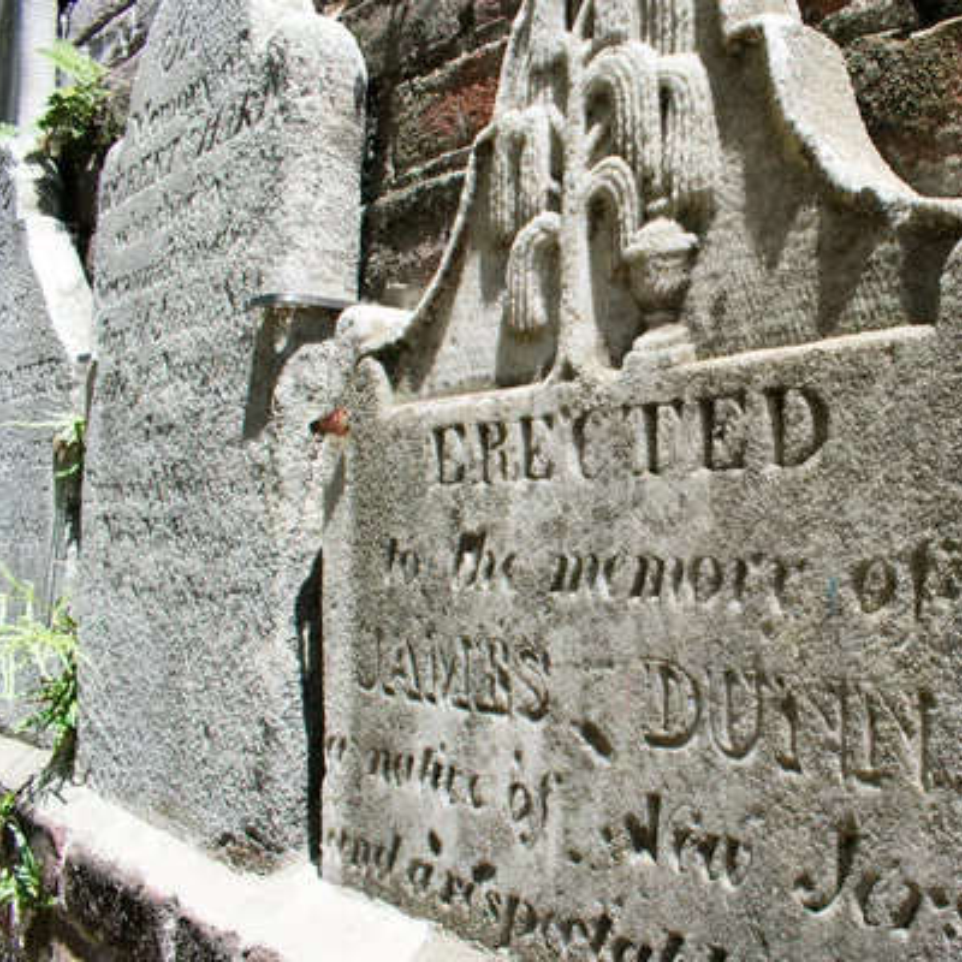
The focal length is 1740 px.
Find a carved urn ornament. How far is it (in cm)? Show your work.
Pixel: (662, 289)
Opposite edges: (660, 364), (662, 217)
Size in pixels = √((662 − 660)² + (364 − 217)²) = 147 px
Real size ≈ 10.4 cm
Distance from the camera = focal length × real size / size in pixels = 1740 × 10.4 / 147 = 123.1 cm
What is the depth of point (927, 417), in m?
1.05
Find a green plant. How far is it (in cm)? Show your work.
Pixel: (73, 102)
Opposite edges: (66, 152), (75, 46)
Size in pixels = √((75 − 66)² + (152 − 46)²) = 106 px
Real size ≈ 14.1 cm
Distance from the camera = focal length × real size / size in pixels = 1740 × 14.1 / 106 = 231.5 cm
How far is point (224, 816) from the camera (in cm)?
160.7
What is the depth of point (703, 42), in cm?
122.8
